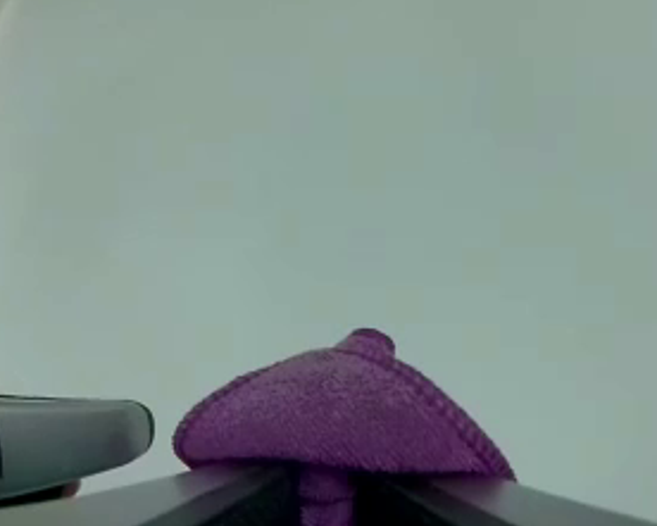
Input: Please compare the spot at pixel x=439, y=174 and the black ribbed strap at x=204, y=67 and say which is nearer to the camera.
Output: I'd need a view that shows the black ribbed strap, and this one doesn't.
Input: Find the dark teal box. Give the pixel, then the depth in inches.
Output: I'd need a view that shows the dark teal box, and this one doesn't.
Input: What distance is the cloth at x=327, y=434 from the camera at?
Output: 3.6 inches
